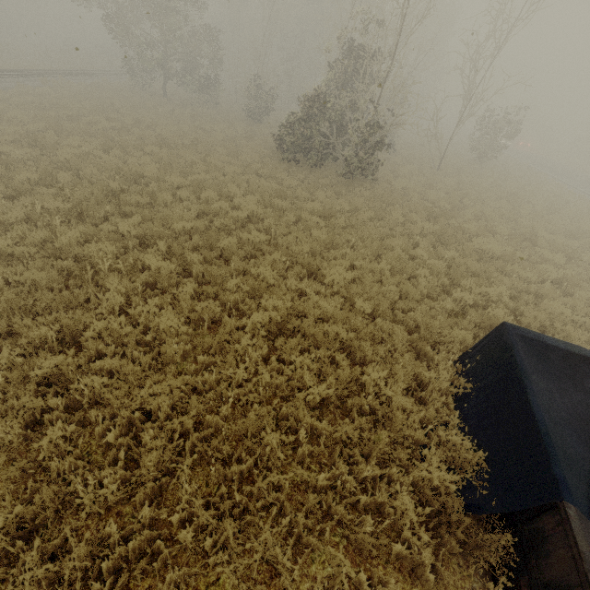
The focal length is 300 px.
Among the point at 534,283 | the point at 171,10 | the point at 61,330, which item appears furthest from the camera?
the point at 171,10

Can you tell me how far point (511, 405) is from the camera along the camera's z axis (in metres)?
4.37

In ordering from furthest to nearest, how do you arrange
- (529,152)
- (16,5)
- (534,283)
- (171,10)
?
(16,5)
(529,152)
(171,10)
(534,283)

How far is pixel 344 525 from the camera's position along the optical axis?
371 cm

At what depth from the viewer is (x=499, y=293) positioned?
28.7 ft

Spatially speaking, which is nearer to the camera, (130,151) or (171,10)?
(130,151)

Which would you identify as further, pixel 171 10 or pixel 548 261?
pixel 171 10

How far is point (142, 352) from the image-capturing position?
5109mm

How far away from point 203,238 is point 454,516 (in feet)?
25.2

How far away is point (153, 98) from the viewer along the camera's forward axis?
25469 millimetres

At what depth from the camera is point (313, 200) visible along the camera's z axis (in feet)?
42.4

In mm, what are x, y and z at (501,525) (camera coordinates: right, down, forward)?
(2514, 2806, 3584)

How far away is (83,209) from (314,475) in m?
8.56

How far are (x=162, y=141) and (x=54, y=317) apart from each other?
46.5 feet

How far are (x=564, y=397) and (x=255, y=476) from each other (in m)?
4.95

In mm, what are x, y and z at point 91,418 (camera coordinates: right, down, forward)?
(-2929, 1786, 4250)

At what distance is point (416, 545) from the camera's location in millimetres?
3664

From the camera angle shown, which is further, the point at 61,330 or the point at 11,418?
the point at 61,330

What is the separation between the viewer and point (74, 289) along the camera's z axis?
6.12 meters

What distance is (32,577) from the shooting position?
113 inches

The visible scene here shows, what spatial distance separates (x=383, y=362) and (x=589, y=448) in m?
3.08

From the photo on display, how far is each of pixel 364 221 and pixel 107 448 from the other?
10.4 m
